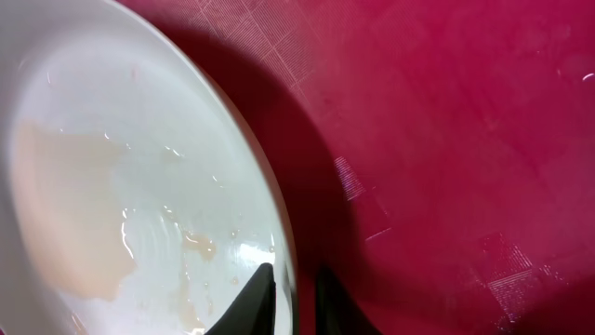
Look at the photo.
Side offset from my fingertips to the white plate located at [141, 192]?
6.7 centimeters left
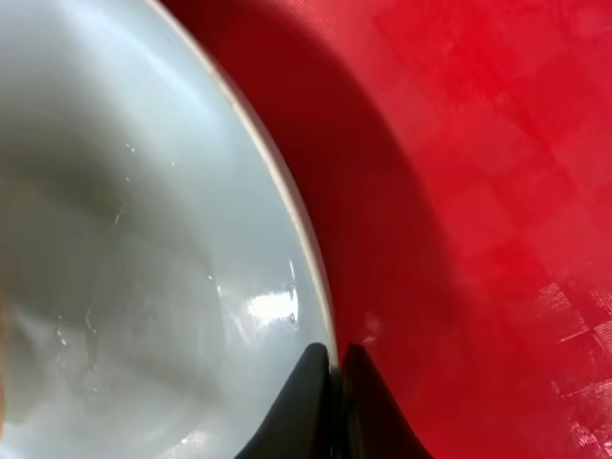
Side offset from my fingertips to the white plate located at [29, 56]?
6.9 centimeters left
